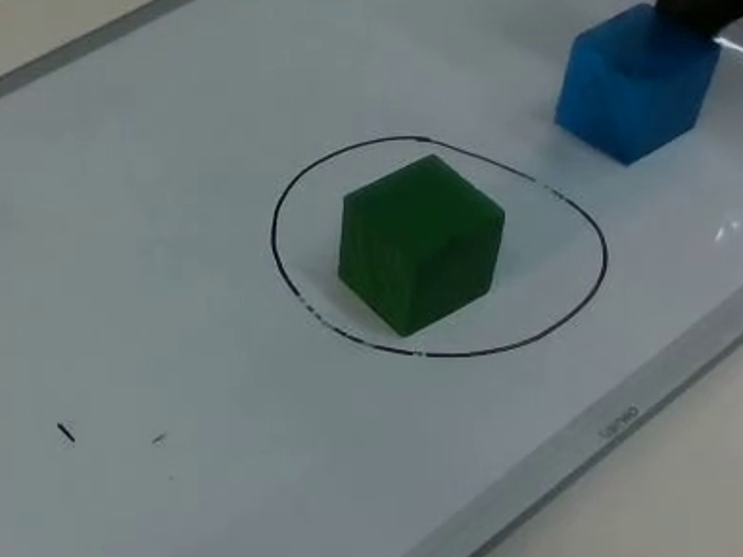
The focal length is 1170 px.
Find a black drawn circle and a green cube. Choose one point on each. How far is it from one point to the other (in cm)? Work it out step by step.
Black drawn circle: at (598, 258), depth ~ 55.1 cm
Green cube: at (423, 244), depth ~ 49.0 cm
Difference across the image ~ 9.2 cm
Depth difference = 55.1 - 49.0 = 6.1 cm
Total distance = sqrt(difference across the image**2 + depth difference**2) = sqrt(9.2**2 + 6.1**2) = 11.0 cm
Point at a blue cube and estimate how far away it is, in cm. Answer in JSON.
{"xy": [630, 83], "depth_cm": 57.7}
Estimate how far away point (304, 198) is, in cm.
59.3
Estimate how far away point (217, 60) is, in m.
0.677
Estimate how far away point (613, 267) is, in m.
0.547
